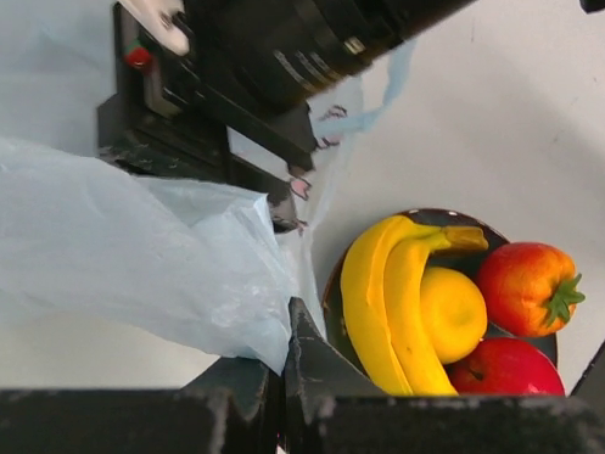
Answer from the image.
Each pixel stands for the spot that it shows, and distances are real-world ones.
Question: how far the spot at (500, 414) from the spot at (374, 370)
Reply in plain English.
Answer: Just about 30.2 cm.

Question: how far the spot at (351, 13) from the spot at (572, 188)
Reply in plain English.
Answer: Just about 42.3 cm.

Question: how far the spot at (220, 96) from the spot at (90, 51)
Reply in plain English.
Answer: Just about 25.1 cm.

